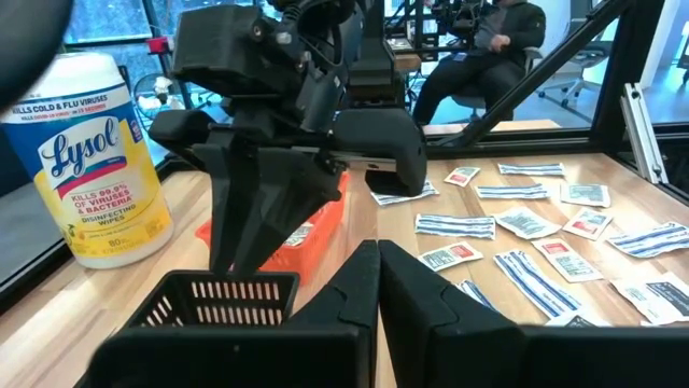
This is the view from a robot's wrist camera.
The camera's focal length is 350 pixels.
lens-to-surface at (61, 77) distance:
31 cm
lens-to-surface at (544, 337) distance:
3 cm
lens-to-surface at (411, 330) distance:
7 cm
